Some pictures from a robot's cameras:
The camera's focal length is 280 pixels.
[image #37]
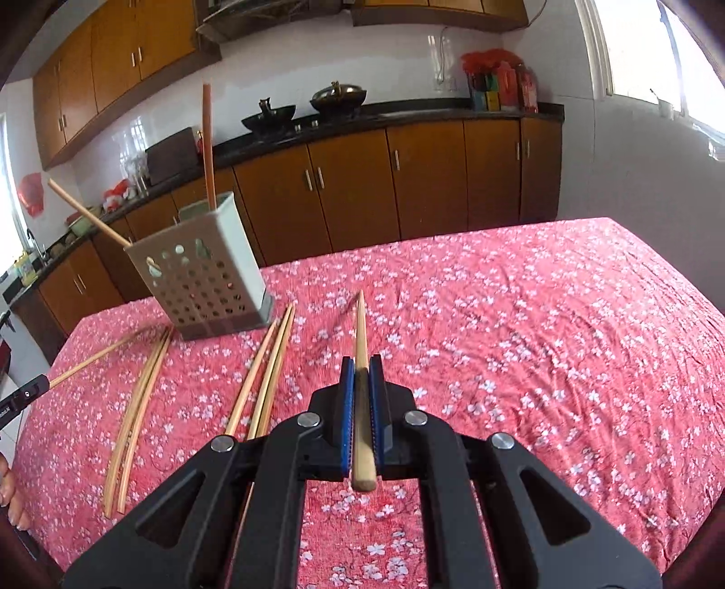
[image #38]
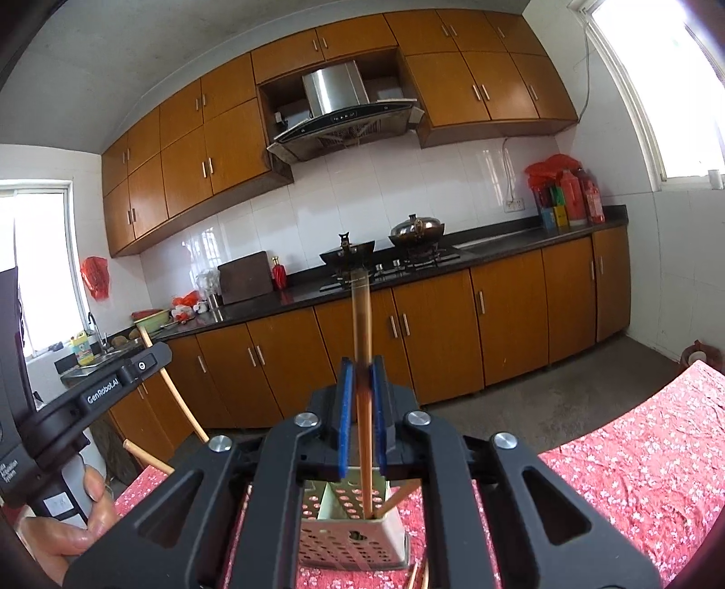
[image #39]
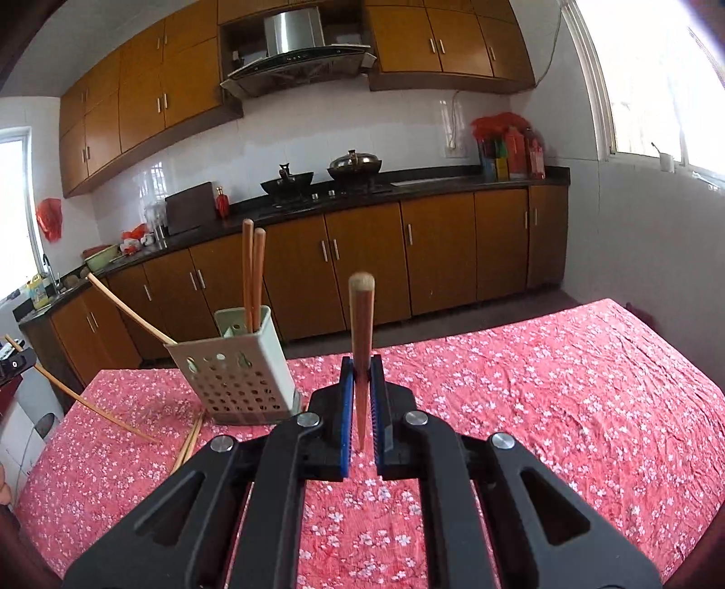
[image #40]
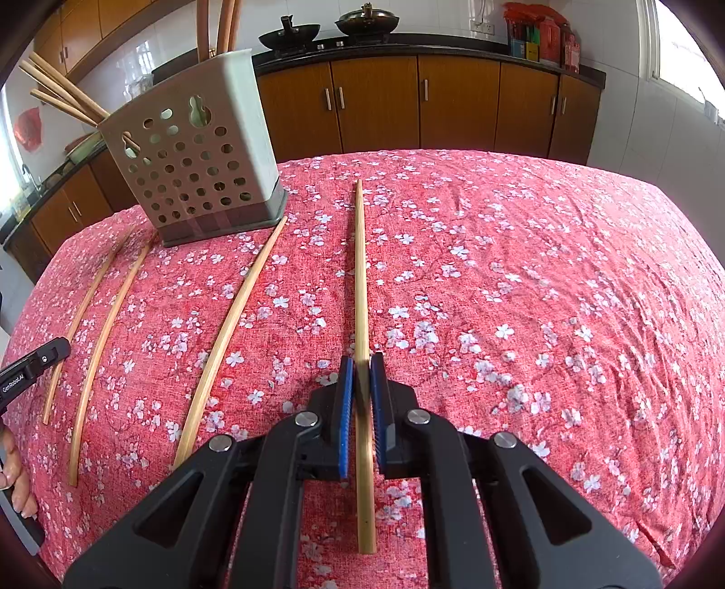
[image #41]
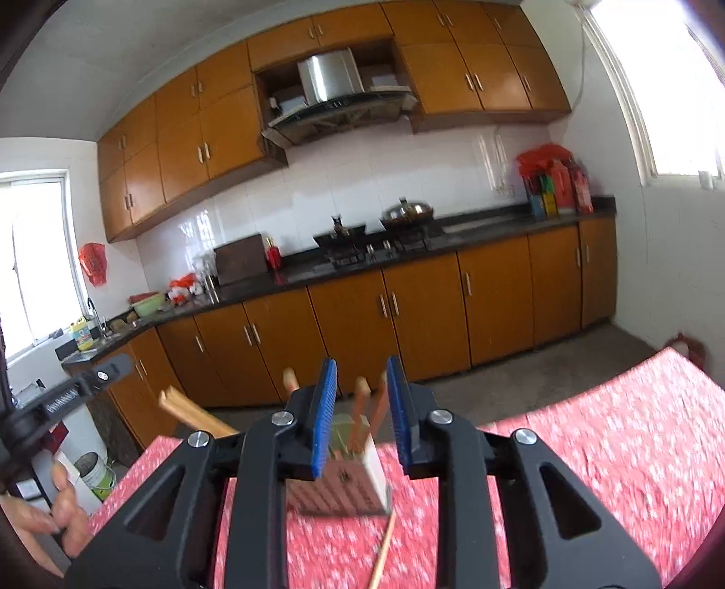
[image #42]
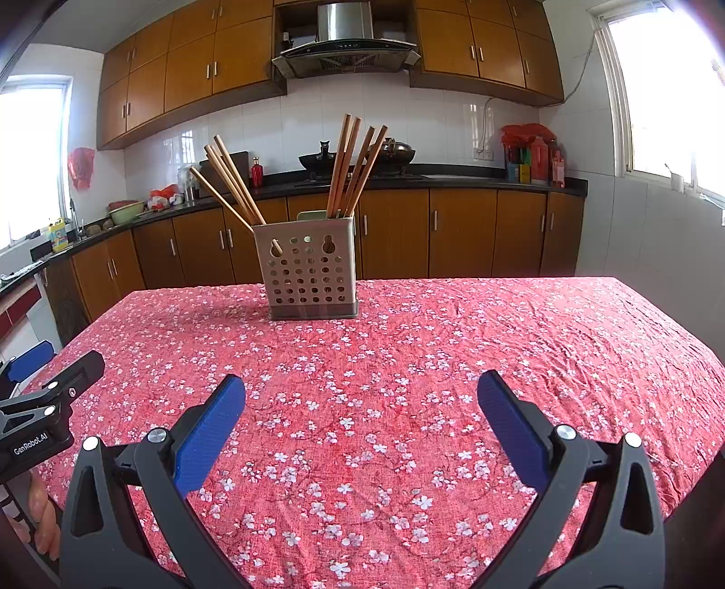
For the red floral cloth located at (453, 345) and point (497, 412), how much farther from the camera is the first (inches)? 9.0 inches
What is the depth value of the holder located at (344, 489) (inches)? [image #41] 10.1 inches
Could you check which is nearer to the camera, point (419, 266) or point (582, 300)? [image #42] point (582, 300)
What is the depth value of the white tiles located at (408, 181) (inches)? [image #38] 65.7 inches
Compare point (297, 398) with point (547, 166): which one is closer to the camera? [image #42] point (297, 398)
